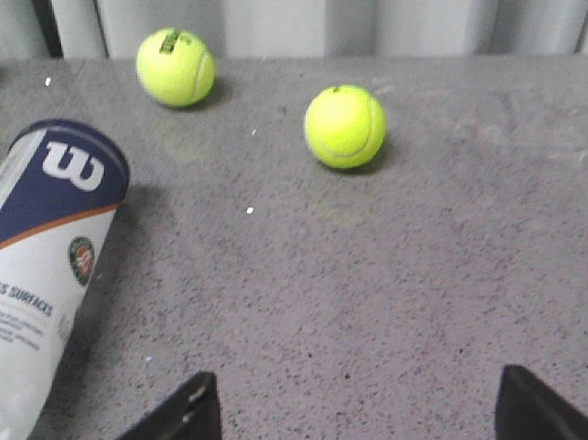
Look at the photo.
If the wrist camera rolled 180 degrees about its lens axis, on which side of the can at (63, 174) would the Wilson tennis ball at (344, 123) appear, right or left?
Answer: left
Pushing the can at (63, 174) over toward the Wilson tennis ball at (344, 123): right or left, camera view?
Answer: right
